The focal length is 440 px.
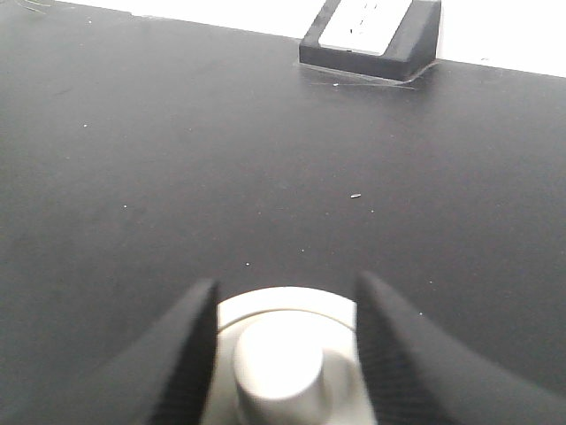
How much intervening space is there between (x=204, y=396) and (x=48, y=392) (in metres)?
0.136

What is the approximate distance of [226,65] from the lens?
1.931 feet

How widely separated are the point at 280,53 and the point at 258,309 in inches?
21.05

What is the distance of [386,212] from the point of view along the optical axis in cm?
31.2

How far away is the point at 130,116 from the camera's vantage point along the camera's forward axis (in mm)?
476

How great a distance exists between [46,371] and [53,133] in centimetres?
30.0

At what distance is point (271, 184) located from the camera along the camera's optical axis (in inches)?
13.83

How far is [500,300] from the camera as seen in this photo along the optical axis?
0.243 metres

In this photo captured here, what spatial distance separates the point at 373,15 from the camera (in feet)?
1.734

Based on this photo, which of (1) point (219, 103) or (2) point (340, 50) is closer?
(1) point (219, 103)

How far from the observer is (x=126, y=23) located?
815mm

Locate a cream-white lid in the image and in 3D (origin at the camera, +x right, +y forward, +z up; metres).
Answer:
(288, 349), at (0.001, 0.110, -0.038)

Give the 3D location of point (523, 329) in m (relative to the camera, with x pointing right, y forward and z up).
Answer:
(0.123, 0.227, -0.068)

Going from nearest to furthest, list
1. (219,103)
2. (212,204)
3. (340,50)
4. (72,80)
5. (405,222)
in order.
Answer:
(405,222) → (212,204) → (219,103) → (340,50) → (72,80)

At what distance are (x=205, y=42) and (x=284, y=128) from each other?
330mm

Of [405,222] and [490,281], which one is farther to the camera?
[405,222]

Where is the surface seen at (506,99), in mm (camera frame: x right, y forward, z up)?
(225, 446, 99)

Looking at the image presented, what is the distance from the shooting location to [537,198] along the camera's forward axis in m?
0.314
